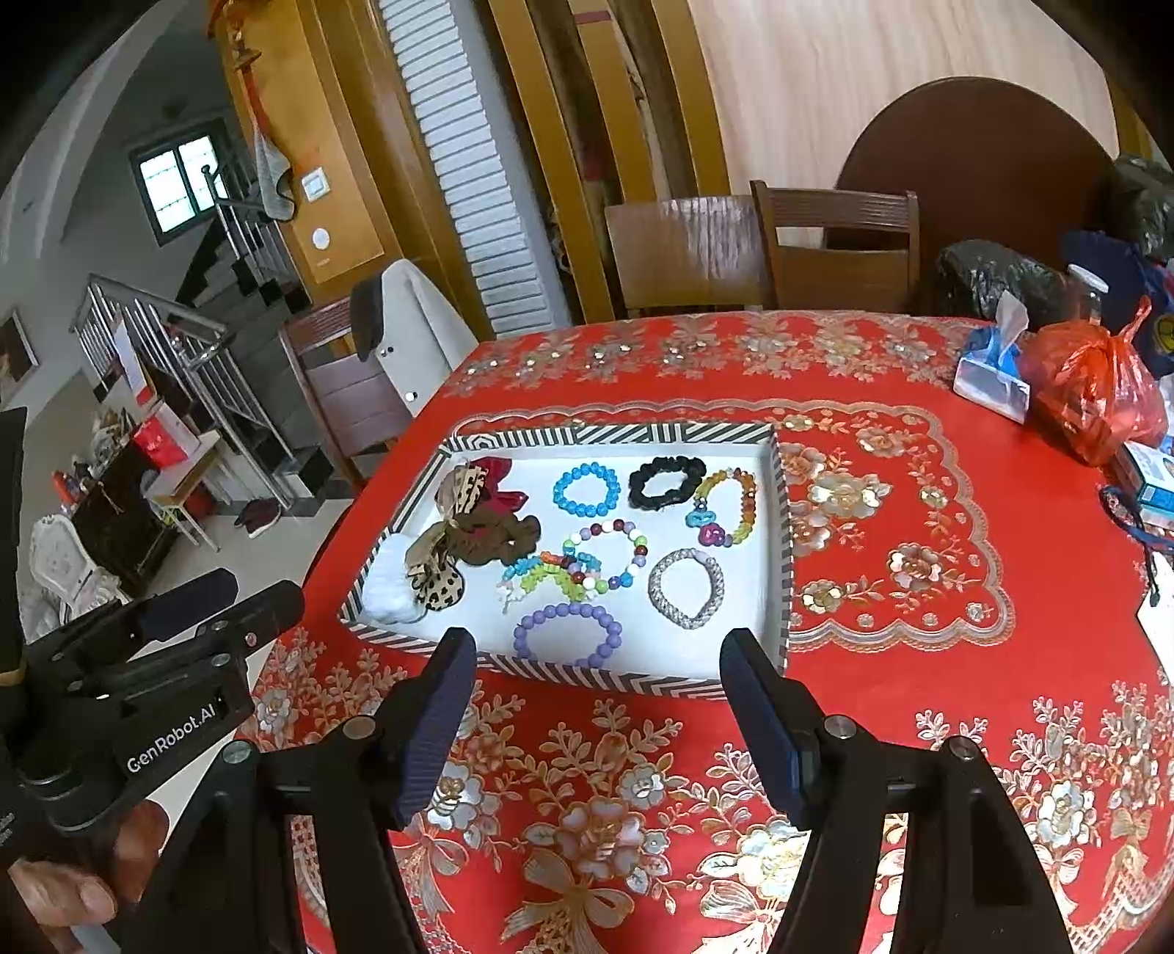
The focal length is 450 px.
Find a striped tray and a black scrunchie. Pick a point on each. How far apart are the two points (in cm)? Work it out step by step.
Striped tray: pixel (735, 439), depth ~ 37.2 cm
Black scrunchie: pixel (662, 465), depth ~ 38.6 cm
Offset across the image ~ 6.7 cm
Depth offset = 38.6 - 37.2 = 1.4 cm
Straight-line distance = sqrt(offset across the image**2 + depth offset**2) = sqrt(6.7**2 + 1.4**2) = 6.8 cm
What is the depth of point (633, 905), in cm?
17.8
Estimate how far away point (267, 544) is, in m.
1.839
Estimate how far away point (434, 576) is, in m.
0.349
